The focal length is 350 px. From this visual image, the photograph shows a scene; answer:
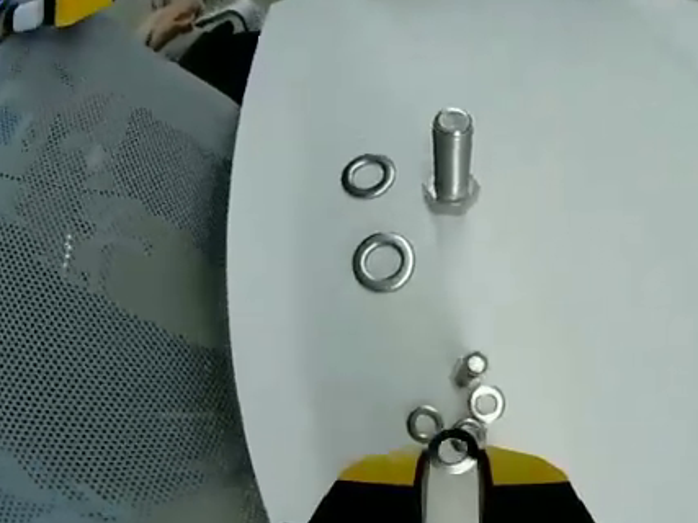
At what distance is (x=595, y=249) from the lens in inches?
6.83

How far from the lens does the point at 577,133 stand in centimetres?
20.8

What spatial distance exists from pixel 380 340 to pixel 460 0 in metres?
0.39

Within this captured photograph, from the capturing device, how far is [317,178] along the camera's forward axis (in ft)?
0.80

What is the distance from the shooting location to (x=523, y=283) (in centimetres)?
17.8

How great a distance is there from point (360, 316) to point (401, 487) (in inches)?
4.90

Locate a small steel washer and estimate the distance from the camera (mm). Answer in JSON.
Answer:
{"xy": [455, 450], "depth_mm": 112}

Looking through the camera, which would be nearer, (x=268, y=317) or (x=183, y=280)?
(x=268, y=317)

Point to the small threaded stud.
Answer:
(471, 370)

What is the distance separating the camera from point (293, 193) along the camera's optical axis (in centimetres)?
24.3

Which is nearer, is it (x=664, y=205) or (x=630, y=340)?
(x=630, y=340)

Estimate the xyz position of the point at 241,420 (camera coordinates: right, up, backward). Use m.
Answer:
(-0.075, -0.098, -0.201)

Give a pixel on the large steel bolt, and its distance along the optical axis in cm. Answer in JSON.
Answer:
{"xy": [451, 159], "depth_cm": 16.5}

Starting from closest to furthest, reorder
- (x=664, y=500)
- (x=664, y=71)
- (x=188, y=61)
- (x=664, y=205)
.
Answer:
(x=664, y=500), (x=664, y=205), (x=664, y=71), (x=188, y=61)

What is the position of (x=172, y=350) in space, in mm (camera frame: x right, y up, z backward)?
(-125, -55, -211)

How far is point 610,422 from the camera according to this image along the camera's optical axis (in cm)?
13.4

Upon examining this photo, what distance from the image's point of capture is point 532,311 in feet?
0.56

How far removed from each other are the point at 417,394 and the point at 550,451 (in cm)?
8.0

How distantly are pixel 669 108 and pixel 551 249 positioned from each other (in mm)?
226

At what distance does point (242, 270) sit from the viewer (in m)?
0.23
